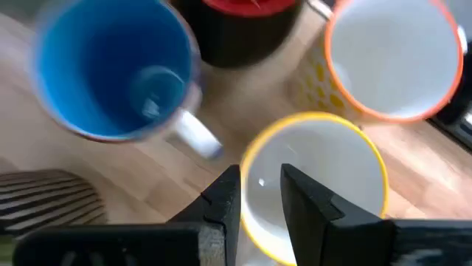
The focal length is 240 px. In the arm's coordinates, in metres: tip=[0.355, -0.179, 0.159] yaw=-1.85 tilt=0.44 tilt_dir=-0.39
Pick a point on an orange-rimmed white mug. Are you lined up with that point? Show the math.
Orange-rimmed white mug: at (391, 59)
Where the gripper would land: (255, 169)
Offset right in the picture ≈ 0.093 m
Offset up in the picture ≈ 0.072 m
Picture right, in the arm's axes = (cos(yaw), sin(yaw)) = (cos(-1.85), sin(-1.85)) = (-0.276, -0.961)
Picture up, in the arm's axes = (-sin(yaw), cos(yaw)) = (0.961, -0.276)
Move = offset right × picture right + offset up × picture up = 0.093 × (-0.276, -0.961) + 0.072 × (0.961, -0.276) = (0.044, -0.109) m
Goal = tip + move = (0.355, -0.179) + (0.044, -0.109) = (0.399, -0.288) m
Distance to move = √(0.044² + (-0.109)²) = 0.118 m
Lined up (within 0.02 m)? 0.118 ≥ 0.02, so no
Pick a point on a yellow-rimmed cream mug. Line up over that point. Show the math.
Yellow-rimmed cream mug: at (339, 162)
Where the gripper would land: (255, 169)
Offset right in the picture ≈ 0.053 m
Offset up in the picture ≈ 0.004 m
Picture right, in the arm's axes = (cos(yaw), sin(yaw)) = (cos(-1.85), sin(-1.85)) = (-0.276, -0.961)
Picture up, in the arm's axes = (-sin(yaw), cos(yaw)) = (0.961, -0.276)
Move = offset right × picture right + offset up × picture up = 0.053 × (-0.276, -0.961) + 0.004 × (0.961, -0.276) = (-0.011, -0.052) m
Goal = tip + move = (0.355, -0.179) + (-0.011, -0.052) = (0.344, -0.231) m
Distance to move = √((-0.011)² + (-0.052)²) = 0.053 m
Lined up before the move (within 0.02 m)? 0.053 ≥ 0.02, so no
